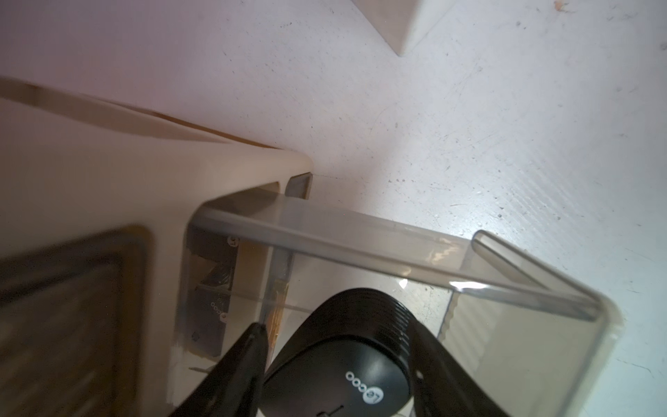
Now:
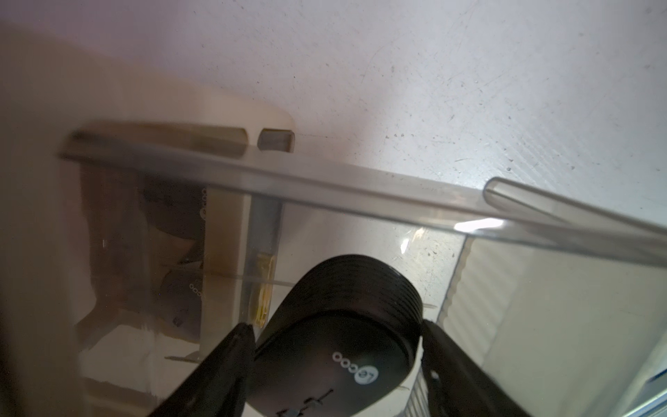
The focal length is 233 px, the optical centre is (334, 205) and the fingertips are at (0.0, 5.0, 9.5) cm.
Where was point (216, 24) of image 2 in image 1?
[250, 82]
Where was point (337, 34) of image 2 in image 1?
[350, 94]
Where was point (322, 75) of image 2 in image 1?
[335, 127]
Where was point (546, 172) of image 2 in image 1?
[534, 220]
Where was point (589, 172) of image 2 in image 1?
[574, 223]
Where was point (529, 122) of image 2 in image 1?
[517, 175]
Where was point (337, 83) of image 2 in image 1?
[348, 134]
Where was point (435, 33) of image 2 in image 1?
[433, 98]
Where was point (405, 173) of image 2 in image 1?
[405, 219]
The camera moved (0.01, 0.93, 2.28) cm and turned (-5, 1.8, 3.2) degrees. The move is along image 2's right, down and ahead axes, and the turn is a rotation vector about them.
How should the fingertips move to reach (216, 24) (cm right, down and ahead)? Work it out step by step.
In image 1: (250, 82)
Lens distortion: small
Without the rotation = (250, 82) rotated by (5, -1.8, -3.2) degrees = (229, 58)
Parallax in y = 58 - 24 = 34 px
Pixels from centre = 58 - 205 = -147 px
Depth = (focal length * move down - pixels from centre * move ahead) / parallax = (233 * 0.93 - (-147) * 2.28) / 34 = (216.69 - (-335.16)) / 34 = 551.85 / 34 = 16.2 cm
Right of the camera: about -8.2 cm
Down from the camera: about -11.8 cm
Offset = (right, down, depth) - fingertips = (-8.2, -11.8, 16.2) - (0.0, 5.0, 9.5) = (-8.2, -16.8, 6.7) cm
Would closing now pinch that exact spot? no
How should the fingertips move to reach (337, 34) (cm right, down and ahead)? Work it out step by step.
In image 1: (350, 94)
Lens distortion: small
Without the rotation = (350, 94) rotated by (5, -1.8, -3.2) degrees = (336, 68)
Parallax in y = 68 - 34 = 34 px
Pixels from centre = 68 - 205 = -137 px
Depth = (focal length * move down - pixels from centre * move ahead) / parallax = (233 * 0.93 - (-137) * 2.28) / 34 = (216.69 - (-312.36)) / 34 = 529.05 / 34 = 15.6 cm
Right of the camera: about 0.2 cm
Down from the camera: about -10.7 cm
Offset = (right, down, depth) - fingertips = (0.2, -10.7, 15.6) - (0.0, 5.0, 9.5) = (0.2, -15.7, 6.1) cm
Would closing now pinch that exact spot? no
